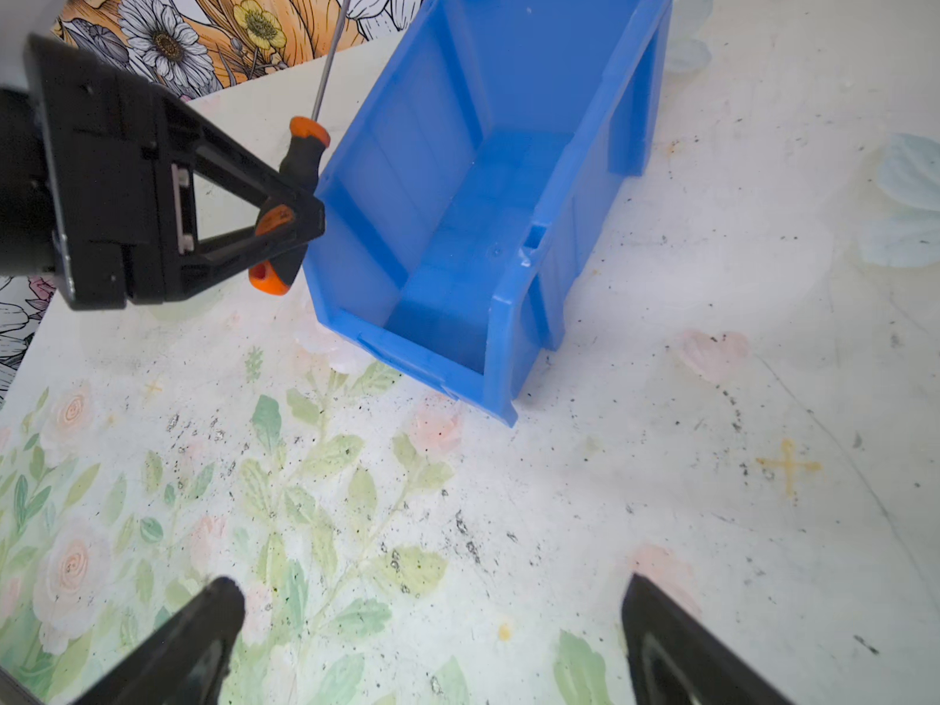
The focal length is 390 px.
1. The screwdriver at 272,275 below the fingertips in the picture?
no
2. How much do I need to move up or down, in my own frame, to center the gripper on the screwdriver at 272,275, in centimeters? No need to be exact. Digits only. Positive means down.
-4
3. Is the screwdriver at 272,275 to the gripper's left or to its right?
left
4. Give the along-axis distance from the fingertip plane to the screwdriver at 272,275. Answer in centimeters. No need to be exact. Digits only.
14
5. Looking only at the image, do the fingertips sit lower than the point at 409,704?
no
